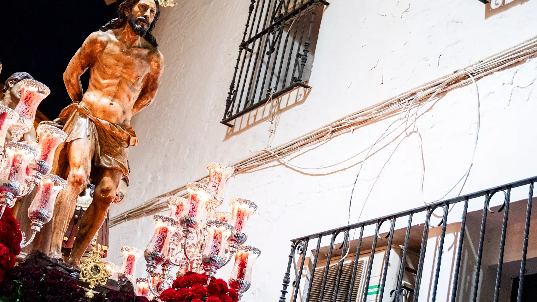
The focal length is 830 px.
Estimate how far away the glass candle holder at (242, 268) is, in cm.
494.1
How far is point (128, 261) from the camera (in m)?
5.95
